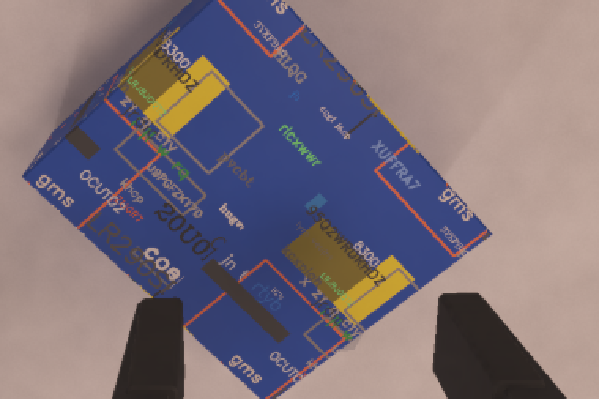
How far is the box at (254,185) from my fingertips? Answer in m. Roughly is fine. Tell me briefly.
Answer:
Estimated at 0.08 metres.
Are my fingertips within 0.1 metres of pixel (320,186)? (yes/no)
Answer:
Yes.
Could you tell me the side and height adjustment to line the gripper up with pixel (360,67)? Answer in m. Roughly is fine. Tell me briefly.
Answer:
Slide 0.04 metres to the right and 0.04 metres up.
